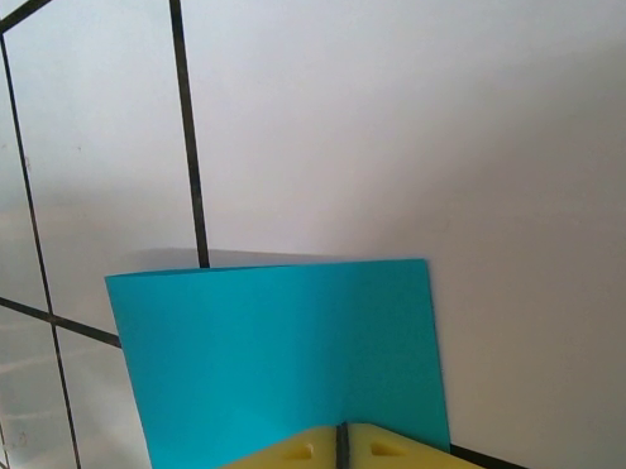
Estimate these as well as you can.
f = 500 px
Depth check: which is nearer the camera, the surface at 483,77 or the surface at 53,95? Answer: The surface at 483,77.
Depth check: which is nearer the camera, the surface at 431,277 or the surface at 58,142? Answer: The surface at 431,277.
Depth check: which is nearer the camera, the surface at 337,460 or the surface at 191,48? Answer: The surface at 337,460.
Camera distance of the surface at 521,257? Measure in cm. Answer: 6.6cm.
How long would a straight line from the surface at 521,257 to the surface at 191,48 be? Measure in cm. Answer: 7.9cm.
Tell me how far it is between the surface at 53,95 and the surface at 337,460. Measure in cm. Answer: 13.6cm.
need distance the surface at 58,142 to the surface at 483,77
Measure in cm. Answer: 13.5cm.
